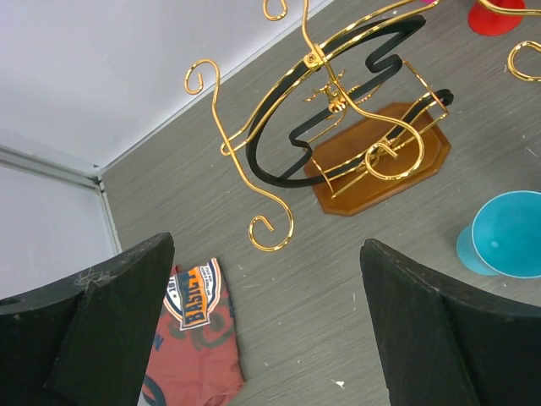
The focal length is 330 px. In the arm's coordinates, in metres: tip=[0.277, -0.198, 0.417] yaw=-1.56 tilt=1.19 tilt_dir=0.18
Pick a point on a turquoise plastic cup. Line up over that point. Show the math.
Turquoise plastic cup: at (500, 244)
Going straight down, the gripper lands at: (369, 280)
Gap right in the image ≈ 0.168 m
Gap up in the image ≈ 0.038 m
Image right, in the arm's axes = (cos(yaw), sin(yaw)) = (cos(-1.56), sin(-1.56)) = (0.011, -1.000)
Image up, in the arm's axes = (-sin(yaw), cos(yaw)) = (1.000, 0.011)
Move = gap right × image right + gap up × image up = 0.168 × (0.011, -1.000) + 0.038 × (1.000, 0.011) = (0.040, -0.168) m
Goal = tip + move = (0.277, -0.198) + (0.040, -0.168) = (0.317, -0.366) m
Length of the move = √(0.040² + (-0.168)²) = 0.173 m
Lined up before moving (within 0.02 m)? 0.173 ≥ 0.02, so no
